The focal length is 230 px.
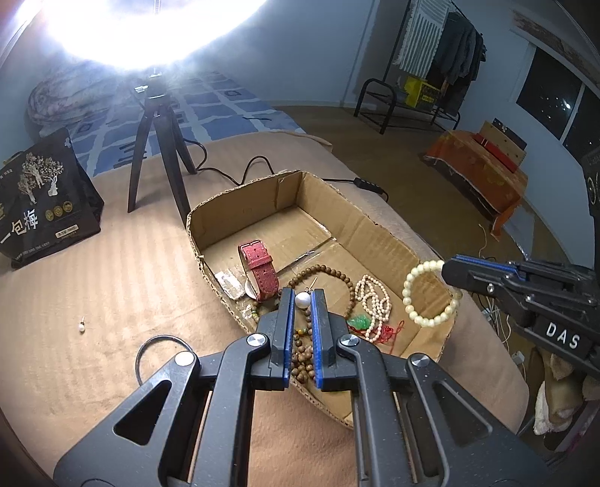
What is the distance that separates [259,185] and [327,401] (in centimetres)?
24.3

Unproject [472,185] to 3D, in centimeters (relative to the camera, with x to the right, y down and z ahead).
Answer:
(109.9, -32.2, 115.6)

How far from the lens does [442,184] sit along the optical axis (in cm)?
123.4

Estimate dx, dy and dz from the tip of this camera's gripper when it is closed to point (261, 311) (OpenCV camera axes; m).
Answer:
(-0.039, 0.041, 0.089)

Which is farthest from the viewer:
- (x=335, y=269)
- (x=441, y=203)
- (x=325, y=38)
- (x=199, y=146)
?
(x=325, y=38)

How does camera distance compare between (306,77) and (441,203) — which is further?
(306,77)

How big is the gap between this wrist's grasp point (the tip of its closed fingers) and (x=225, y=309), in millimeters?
123

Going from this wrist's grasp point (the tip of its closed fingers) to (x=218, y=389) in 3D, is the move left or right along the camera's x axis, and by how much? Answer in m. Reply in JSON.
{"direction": "left", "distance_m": 0.024}

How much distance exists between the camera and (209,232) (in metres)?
0.249

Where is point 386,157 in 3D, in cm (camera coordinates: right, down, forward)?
(53.1, -48.7, 129.8)

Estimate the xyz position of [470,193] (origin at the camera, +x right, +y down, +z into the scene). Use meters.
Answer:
(1.129, -0.283, 1.211)

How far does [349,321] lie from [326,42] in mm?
1879

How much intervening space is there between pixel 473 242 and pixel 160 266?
123.6 cm

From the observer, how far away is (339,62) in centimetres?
146.9

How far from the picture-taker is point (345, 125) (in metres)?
1.512

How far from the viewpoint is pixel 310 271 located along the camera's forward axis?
25.9 centimetres

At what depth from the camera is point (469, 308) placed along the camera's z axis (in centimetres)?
27.2

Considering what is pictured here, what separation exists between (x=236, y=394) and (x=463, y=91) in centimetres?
258.6

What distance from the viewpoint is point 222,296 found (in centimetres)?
17.3

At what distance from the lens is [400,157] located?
134.2 centimetres

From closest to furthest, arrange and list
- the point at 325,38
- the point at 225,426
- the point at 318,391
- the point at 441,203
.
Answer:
the point at 225,426
the point at 318,391
the point at 441,203
the point at 325,38

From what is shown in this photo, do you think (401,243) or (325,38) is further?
(325,38)

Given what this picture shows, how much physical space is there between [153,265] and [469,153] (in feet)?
5.229

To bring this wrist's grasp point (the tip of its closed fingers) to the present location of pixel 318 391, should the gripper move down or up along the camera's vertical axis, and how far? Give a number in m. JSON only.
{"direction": "down", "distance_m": 0.105}

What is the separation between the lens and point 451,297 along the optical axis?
0.199 meters

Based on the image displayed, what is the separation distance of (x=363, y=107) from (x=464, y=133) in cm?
99.6

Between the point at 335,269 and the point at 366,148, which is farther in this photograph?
the point at 366,148
